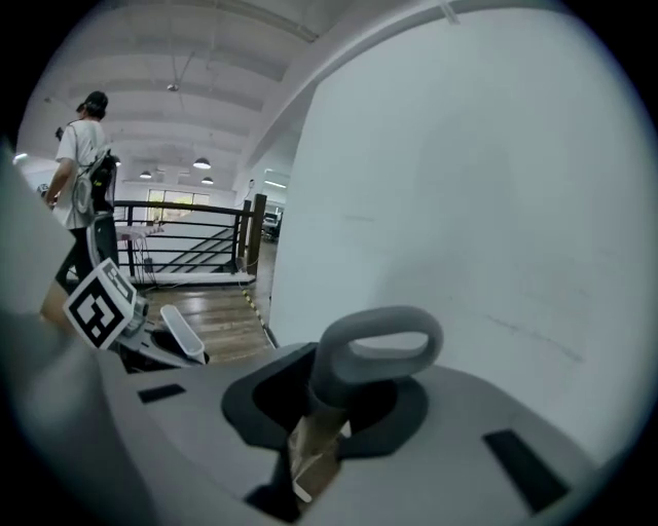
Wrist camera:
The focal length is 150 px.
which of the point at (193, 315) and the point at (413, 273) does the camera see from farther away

The point at (193, 315)

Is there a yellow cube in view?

No

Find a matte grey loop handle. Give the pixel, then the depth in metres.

(375, 344), 0.440m

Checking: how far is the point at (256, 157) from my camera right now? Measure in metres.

Approximately 2.490m

